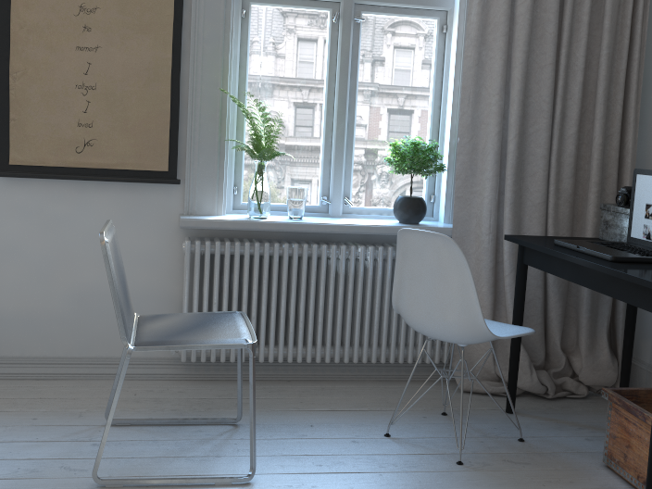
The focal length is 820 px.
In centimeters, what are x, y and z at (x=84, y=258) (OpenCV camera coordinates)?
(-107, 6, 362)

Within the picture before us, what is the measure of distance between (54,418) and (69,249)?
0.79 meters

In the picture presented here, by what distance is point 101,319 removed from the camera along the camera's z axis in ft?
12.0

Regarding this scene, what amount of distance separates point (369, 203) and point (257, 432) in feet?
4.34

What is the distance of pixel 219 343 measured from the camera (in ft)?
8.70

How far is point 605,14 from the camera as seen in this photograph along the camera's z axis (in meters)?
3.64

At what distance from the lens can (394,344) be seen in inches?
150

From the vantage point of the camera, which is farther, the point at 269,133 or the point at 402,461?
the point at 269,133

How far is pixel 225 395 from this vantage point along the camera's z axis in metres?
3.54

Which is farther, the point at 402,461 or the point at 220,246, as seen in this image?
the point at 220,246

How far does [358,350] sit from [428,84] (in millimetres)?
1307

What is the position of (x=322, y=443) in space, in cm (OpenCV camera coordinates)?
(-1, 74, 307)

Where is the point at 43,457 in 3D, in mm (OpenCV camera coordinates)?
(-957, 721, 2780)

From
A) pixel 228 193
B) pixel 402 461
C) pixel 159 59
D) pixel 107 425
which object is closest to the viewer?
pixel 107 425

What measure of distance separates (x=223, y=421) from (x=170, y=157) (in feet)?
3.86

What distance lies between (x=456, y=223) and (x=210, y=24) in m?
1.40

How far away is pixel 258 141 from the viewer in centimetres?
359

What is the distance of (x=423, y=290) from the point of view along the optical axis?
2985 millimetres

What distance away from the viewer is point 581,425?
345 centimetres

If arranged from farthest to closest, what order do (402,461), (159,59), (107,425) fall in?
1. (159,59)
2. (402,461)
3. (107,425)

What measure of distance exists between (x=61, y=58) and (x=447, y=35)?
5.78 ft

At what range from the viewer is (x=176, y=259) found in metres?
3.70

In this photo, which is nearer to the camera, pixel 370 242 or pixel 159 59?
pixel 159 59
